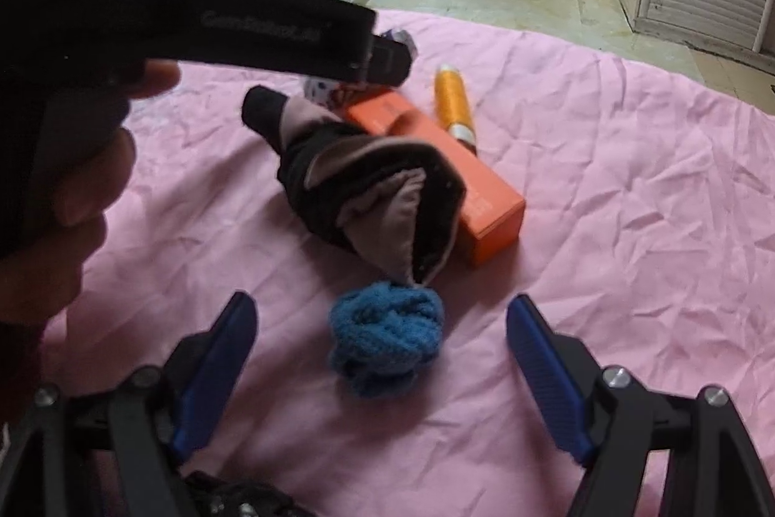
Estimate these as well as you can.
1. black-and-pink sock visible? True or false?
true
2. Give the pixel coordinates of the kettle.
There isn't a kettle in this view.
3. Please tell me the depth of the orange box as seen from the camera. I need it in inches. Answer in a sentence.
The camera is 5.0 inches from the orange box.
